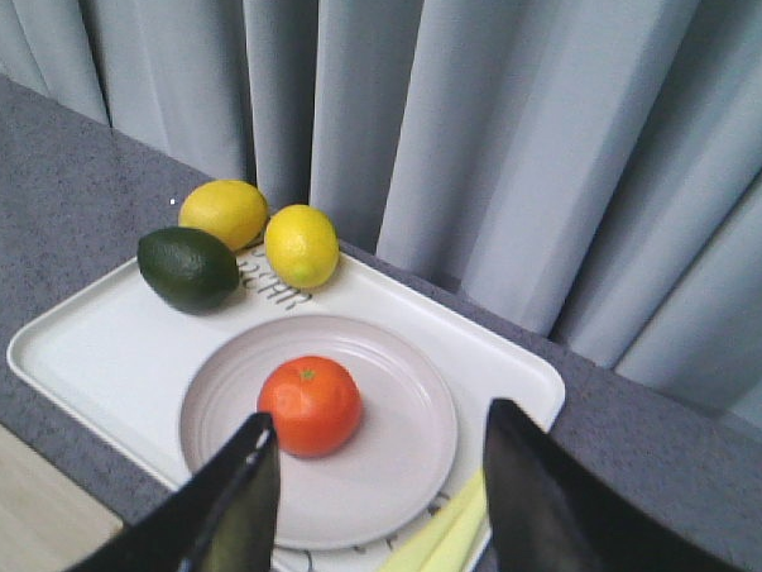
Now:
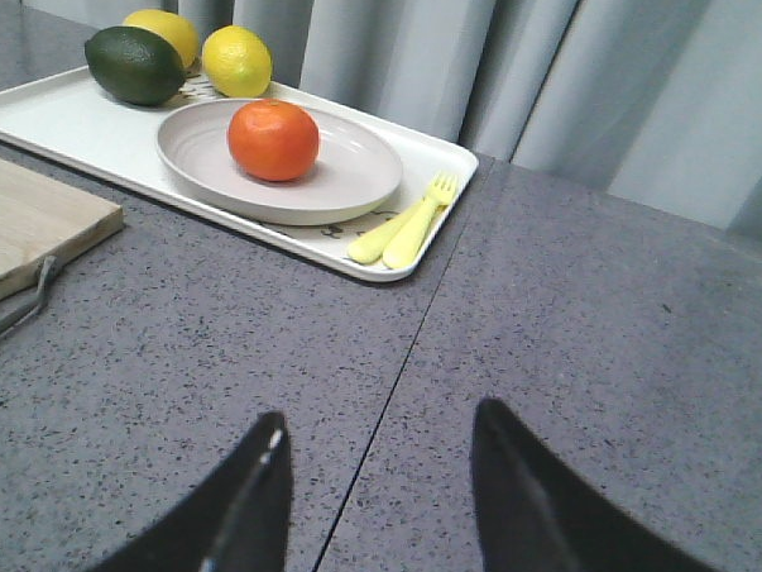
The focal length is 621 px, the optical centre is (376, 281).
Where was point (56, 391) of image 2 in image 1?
out of view
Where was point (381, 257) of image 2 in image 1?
out of view
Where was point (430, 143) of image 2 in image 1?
[510, 352]
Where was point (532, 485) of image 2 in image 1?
on the gripper
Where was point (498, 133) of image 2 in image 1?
[600, 337]
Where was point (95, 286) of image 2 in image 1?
out of view
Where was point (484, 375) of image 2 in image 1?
out of view
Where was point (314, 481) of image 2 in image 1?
out of view
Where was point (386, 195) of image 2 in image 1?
[427, 499]
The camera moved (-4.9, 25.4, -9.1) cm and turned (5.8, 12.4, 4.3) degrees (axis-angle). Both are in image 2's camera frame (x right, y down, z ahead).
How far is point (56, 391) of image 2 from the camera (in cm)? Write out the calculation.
In image 1: out of view, so can't triangulate
Depth ≈ 30.5 cm
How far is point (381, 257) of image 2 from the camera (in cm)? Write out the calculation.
In image 1: out of view, so can't triangulate
Depth ≈ 45.3 cm
